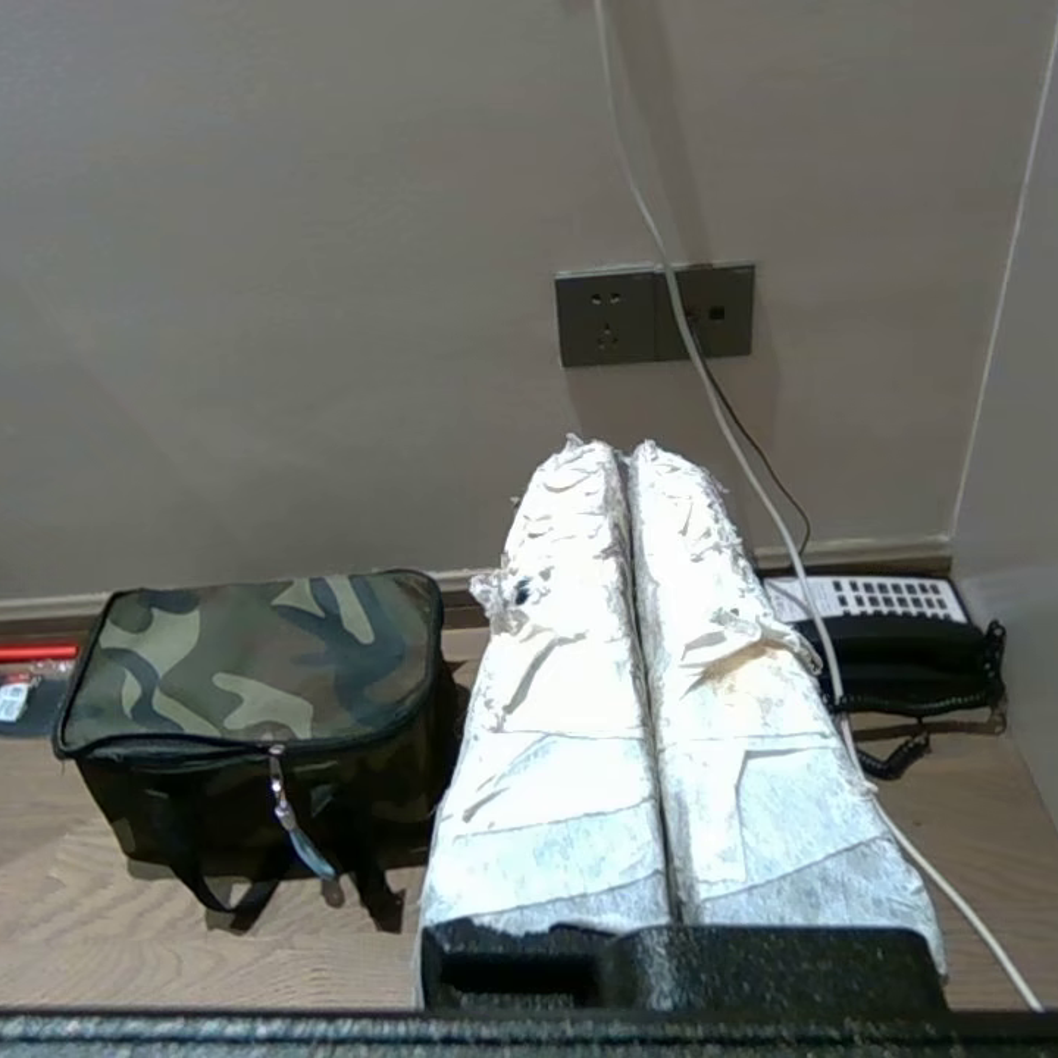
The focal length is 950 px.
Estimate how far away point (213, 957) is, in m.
0.790
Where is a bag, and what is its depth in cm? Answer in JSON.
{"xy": [259, 729], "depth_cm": 76.7}
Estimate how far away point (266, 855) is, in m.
0.837
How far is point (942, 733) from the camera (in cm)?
89.0
